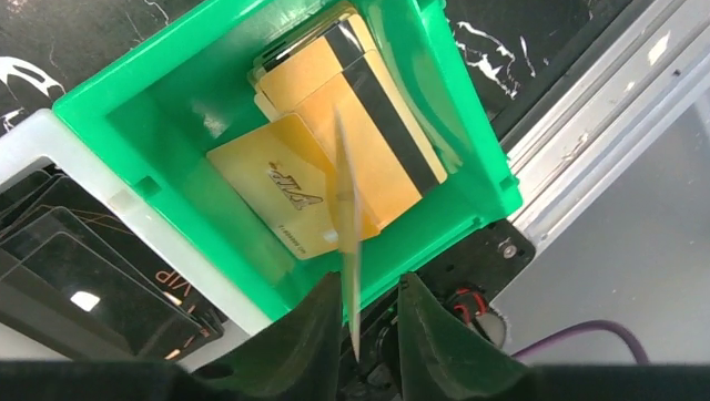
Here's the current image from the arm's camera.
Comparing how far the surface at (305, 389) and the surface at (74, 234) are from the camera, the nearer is the surface at (305, 389).
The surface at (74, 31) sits 20.6 centimeters from the camera.
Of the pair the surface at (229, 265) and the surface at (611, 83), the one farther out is the surface at (611, 83).
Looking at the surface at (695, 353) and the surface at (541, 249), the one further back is the surface at (695, 353).
